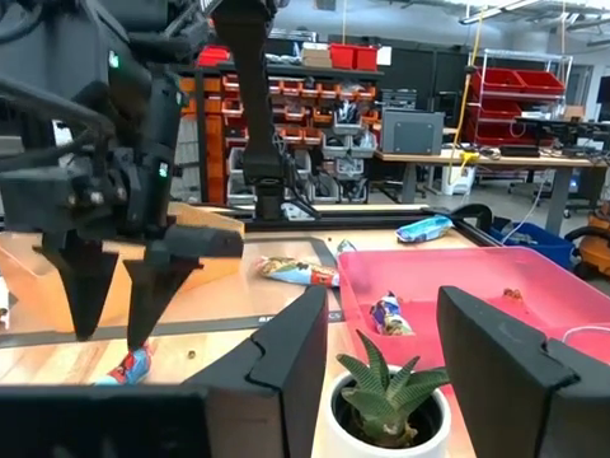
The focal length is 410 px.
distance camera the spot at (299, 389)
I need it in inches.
Measured from the camera, the spot at (299, 389) is 2.7 in away.
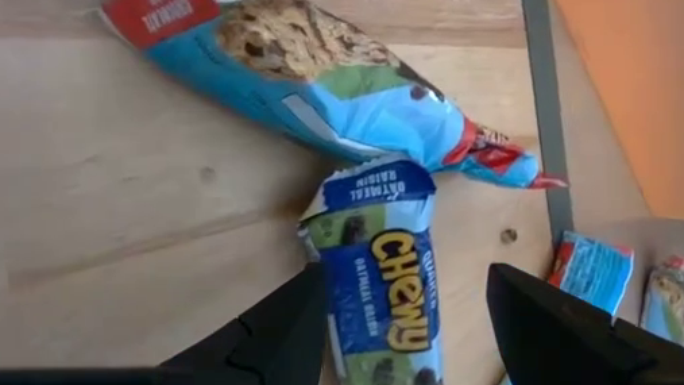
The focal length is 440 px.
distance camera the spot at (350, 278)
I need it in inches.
Measured from the camera, the spot at (350, 278) is 4.5 in away.
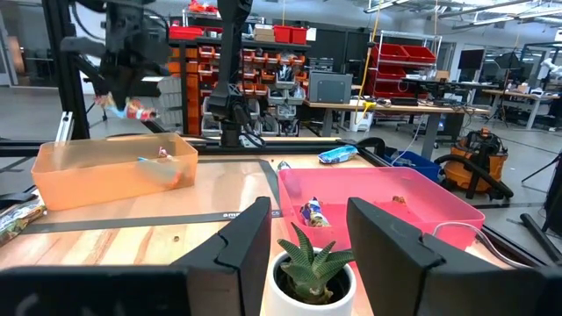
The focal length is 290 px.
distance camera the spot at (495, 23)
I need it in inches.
Measured from the camera, the spot at (495, 23) is 192.6 in away.
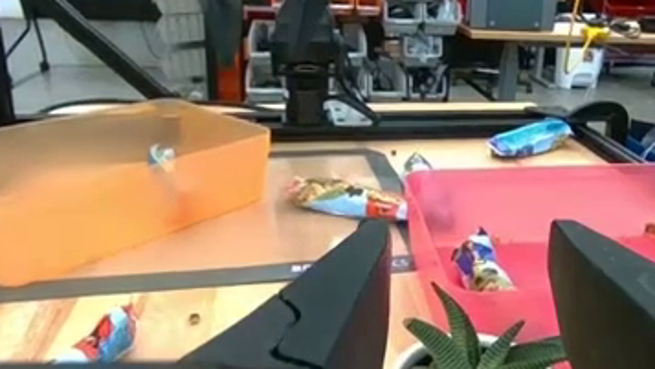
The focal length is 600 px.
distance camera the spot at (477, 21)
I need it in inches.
Measured from the camera, the spot at (477, 21) is 89.6 in away.
